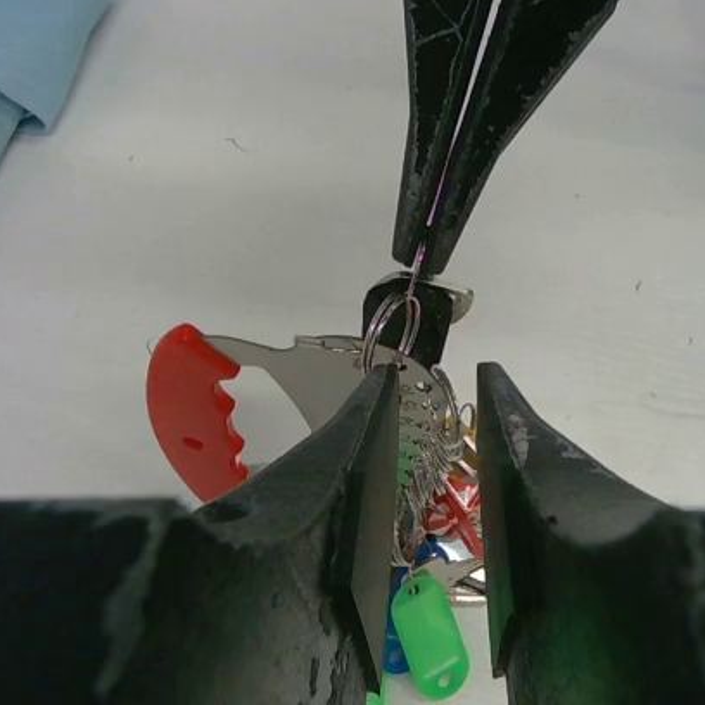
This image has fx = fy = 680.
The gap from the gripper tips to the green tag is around 5.6 inches.
